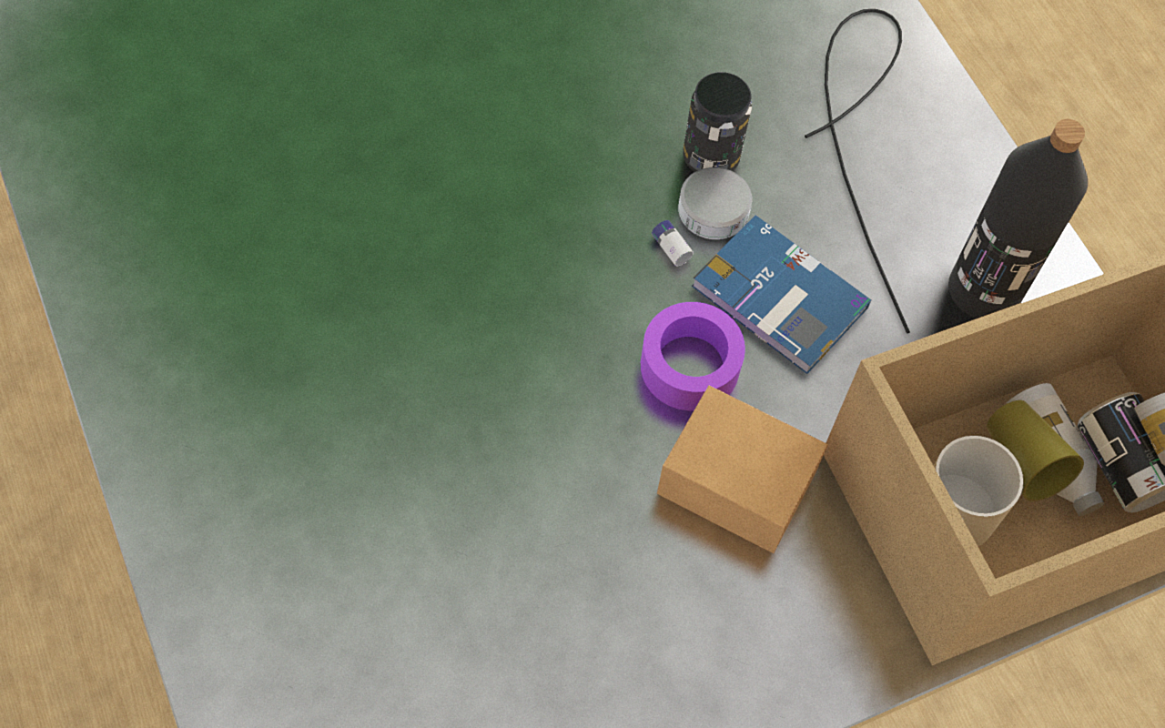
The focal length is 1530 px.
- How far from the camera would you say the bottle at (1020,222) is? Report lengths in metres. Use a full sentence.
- Seen from the camera, the bottle at (1020,222) lies at a depth of 1.61 metres.
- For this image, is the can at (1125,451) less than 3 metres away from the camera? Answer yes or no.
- Yes
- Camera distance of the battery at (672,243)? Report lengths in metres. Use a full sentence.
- From the look of it, the battery at (672,243) is 1.79 metres from the camera.
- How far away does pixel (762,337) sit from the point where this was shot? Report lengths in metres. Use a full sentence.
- In this image, the depth of pixel (762,337) is roughly 1.76 metres.
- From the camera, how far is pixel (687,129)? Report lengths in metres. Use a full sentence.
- Relative to the camera, pixel (687,129) sits at a depth of 1.82 metres.
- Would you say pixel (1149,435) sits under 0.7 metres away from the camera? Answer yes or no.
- No
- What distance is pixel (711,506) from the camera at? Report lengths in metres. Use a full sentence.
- Measured from the camera, pixel (711,506) is 1.62 metres away.
